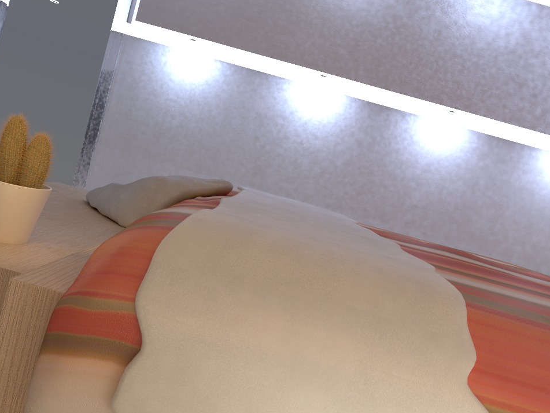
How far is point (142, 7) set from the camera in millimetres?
3468

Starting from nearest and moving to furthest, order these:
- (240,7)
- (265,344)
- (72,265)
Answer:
(265,344)
(72,265)
(240,7)

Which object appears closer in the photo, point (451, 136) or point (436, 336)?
point (436, 336)

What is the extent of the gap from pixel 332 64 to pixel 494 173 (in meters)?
1.44

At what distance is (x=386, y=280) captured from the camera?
799 mm

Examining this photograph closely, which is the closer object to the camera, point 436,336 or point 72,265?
point 436,336

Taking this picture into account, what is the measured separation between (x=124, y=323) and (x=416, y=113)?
11.2ft

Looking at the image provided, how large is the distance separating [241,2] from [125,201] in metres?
2.22

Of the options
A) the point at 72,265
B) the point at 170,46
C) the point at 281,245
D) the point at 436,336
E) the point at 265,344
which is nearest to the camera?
the point at 265,344

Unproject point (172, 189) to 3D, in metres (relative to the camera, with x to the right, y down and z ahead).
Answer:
(-0.35, -0.06, 1.77)

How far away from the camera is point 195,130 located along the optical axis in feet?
12.3

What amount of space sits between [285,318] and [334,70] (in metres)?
3.03

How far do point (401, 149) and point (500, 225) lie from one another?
36.6 inches

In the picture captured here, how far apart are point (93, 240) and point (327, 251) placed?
2.55 ft

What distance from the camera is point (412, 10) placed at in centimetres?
349

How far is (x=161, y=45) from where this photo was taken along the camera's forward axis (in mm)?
3703

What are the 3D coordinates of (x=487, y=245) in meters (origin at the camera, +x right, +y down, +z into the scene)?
(1.57, 0.29, 3.81)

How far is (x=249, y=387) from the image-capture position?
670 mm

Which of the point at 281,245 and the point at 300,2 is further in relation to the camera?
the point at 300,2

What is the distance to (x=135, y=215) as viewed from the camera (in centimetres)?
170

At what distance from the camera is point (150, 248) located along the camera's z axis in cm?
75

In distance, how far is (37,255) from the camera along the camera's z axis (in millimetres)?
1082

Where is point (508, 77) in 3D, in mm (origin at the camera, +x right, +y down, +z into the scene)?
(1597, -880, 3519)
